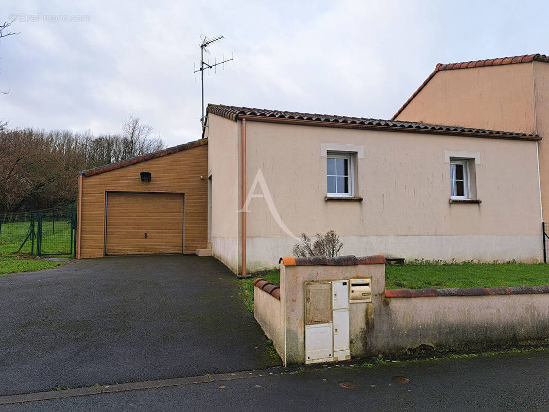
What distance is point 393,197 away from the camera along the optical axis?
9.60m

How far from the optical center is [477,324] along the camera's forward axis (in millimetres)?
4438

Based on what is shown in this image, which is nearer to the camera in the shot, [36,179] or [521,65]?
[521,65]

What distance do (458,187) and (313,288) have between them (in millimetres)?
8470

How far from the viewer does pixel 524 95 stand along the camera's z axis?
1145 centimetres

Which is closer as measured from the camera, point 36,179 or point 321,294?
point 321,294

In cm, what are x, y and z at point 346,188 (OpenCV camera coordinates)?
(194, -48, 949)

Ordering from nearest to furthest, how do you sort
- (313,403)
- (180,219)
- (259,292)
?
1. (313,403)
2. (259,292)
3. (180,219)

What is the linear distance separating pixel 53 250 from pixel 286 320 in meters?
12.1

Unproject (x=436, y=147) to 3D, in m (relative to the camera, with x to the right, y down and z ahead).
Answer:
(4.63, -1.67, 10.14)

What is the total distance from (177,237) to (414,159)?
837cm

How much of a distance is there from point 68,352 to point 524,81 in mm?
14005

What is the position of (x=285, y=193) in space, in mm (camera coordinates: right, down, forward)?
(271, -296, 8672)

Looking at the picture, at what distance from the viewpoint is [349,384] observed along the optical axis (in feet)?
11.2

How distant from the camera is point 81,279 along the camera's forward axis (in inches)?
314

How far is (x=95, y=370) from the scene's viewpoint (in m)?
3.68

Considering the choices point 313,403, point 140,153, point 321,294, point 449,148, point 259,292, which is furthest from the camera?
point 140,153

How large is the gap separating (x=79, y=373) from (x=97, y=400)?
2.37 feet

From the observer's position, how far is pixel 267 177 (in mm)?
8594

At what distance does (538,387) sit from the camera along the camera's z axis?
11.1 ft

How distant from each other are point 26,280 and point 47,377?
5.47 m

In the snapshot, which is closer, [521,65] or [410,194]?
[410,194]

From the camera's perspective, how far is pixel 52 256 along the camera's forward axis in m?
12.0
